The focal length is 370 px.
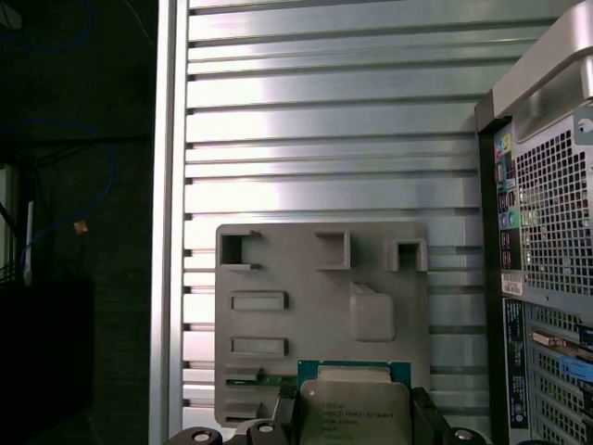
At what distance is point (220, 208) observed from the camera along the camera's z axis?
41.2 centimetres

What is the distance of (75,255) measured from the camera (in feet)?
4.441

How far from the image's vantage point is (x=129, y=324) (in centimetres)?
133.1

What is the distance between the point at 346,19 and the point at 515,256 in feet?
1.002

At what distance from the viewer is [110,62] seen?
1394 mm

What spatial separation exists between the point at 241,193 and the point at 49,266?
4.220 feet

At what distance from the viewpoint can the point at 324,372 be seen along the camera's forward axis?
159mm

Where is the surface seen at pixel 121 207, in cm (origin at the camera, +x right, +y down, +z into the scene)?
(-64.7, -7.7, 135.5)

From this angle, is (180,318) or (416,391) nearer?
(416,391)

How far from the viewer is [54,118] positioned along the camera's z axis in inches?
55.13

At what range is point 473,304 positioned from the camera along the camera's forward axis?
1.219 ft

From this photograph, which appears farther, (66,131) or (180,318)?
(66,131)

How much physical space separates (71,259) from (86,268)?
0.221 feet

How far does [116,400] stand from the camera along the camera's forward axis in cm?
132.2

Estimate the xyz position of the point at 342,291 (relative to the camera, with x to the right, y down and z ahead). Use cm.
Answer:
(4.7, 6.5, 37.5)

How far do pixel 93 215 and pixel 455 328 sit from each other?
1.358 metres

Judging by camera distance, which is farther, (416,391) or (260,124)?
(260,124)

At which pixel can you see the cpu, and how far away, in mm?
(354, 418), 140 mm
